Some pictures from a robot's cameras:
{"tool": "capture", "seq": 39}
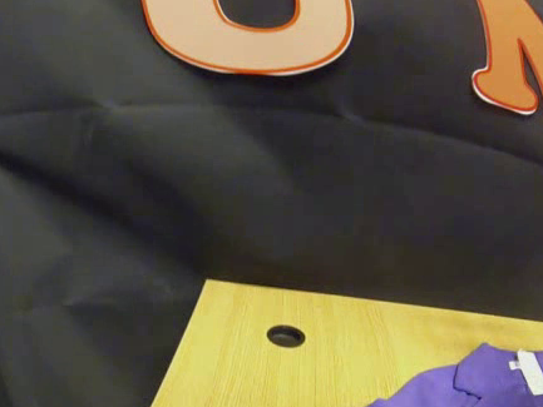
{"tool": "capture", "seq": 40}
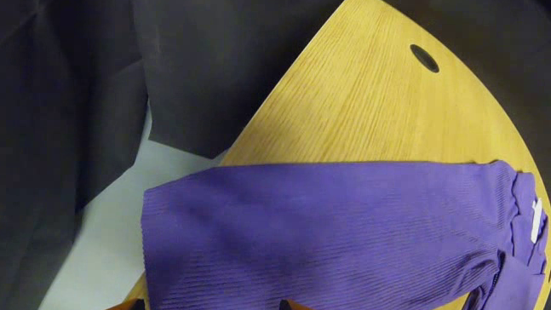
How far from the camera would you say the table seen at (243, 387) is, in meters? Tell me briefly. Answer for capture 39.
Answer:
Somewhere near 0.421 m.
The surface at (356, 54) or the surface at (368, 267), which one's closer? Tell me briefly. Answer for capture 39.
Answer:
The surface at (356, 54), by the look of it.
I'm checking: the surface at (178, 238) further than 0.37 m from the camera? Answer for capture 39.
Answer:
Yep.
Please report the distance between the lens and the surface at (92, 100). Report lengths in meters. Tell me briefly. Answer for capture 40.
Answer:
0.491 m.
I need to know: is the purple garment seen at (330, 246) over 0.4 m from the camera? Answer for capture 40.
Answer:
Nope.
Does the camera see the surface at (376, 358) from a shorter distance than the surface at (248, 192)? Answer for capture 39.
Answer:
Yep.
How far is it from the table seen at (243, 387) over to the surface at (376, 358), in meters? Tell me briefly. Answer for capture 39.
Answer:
approx 0.208 m
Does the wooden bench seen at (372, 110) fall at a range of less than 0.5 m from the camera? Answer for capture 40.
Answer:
Yep.
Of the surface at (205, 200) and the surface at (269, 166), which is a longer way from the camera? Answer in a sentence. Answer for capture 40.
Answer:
My answer is the surface at (269, 166).
